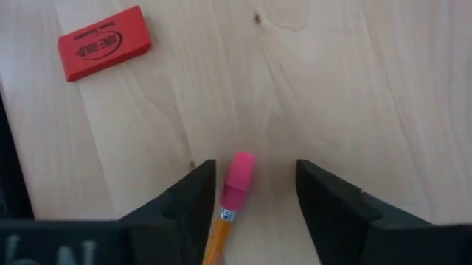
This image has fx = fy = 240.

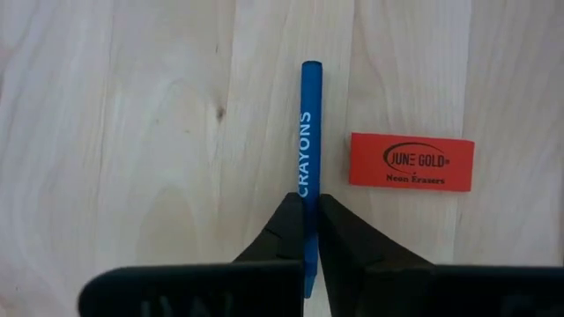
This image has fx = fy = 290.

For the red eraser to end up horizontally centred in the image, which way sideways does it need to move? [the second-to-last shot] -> right
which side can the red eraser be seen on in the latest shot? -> right
